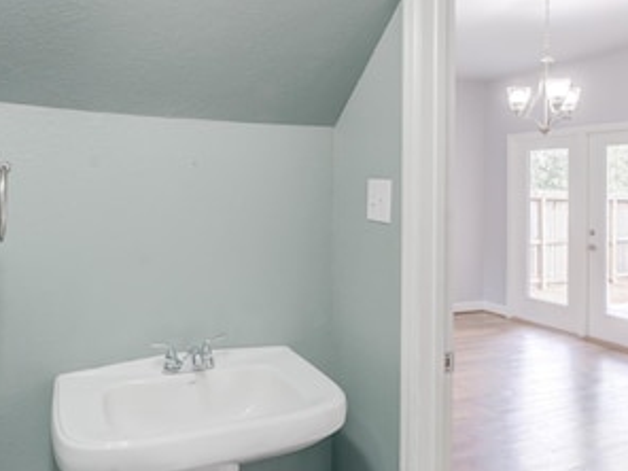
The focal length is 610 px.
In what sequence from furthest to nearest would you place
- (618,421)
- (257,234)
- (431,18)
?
(618,421) → (257,234) → (431,18)

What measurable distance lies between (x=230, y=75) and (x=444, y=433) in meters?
1.09

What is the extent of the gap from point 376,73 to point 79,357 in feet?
3.65

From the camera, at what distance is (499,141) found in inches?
264

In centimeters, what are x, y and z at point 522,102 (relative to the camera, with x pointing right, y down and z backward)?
(157, -98, -464)

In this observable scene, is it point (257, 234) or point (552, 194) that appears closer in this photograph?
point (257, 234)

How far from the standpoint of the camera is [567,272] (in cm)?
592

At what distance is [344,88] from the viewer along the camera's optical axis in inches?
71.7

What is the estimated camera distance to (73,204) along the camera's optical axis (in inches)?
65.1

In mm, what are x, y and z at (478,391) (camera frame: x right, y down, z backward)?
(1124, 1071, -4095)

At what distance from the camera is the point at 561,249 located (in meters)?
6.14

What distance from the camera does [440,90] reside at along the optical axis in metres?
1.48

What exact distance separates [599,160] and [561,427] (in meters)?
3.04

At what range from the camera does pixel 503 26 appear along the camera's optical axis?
4.67 metres

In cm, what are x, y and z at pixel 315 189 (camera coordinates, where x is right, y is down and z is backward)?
(1, -14, -194)

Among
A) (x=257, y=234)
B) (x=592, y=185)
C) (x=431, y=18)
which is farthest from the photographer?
(x=592, y=185)

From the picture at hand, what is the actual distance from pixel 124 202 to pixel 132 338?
378mm

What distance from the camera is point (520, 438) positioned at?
328cm

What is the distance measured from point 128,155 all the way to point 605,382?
3.88 meters

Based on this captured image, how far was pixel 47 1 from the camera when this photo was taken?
1.43 meters

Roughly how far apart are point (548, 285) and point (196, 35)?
5.44 metres

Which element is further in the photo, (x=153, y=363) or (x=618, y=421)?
(x=618, y=421)
